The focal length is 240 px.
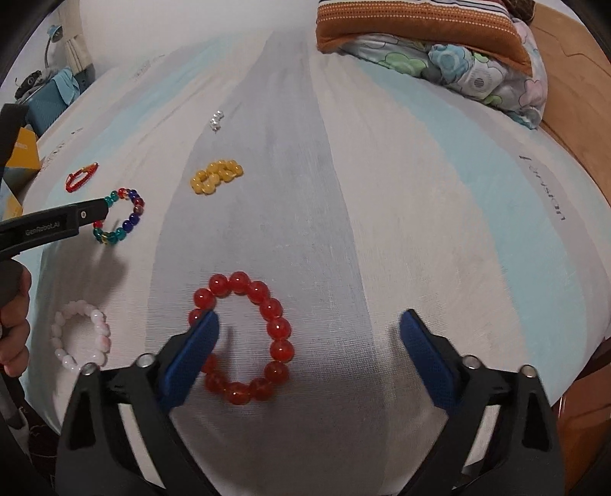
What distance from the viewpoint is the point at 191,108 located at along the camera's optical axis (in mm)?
291

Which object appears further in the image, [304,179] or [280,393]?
[304,179]

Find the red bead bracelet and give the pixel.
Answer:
(243,338)

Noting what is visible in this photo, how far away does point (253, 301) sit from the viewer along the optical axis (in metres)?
0.137

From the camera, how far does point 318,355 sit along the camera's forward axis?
12.3 centimetres

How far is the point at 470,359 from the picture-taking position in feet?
0.211

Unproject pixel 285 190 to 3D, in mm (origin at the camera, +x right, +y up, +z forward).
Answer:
(-21, 47, 186)

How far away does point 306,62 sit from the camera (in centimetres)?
47.5

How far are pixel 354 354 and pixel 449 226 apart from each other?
0.437 feet

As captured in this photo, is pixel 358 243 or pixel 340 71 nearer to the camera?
pixel 358 243

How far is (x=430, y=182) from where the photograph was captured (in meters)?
0.204

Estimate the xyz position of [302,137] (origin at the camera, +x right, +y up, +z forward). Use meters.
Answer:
(-0.011, 0.118, 0.231)

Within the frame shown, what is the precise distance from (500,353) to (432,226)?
11.8 centimetres

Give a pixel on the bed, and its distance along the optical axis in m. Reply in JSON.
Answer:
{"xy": [382, 191], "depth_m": 0.192}

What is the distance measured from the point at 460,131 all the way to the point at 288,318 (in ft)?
1.211

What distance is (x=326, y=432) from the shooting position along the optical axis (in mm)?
99

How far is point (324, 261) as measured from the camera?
0.154 meters

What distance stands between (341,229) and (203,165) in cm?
14.7

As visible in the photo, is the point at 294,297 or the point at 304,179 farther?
the point at 304,179
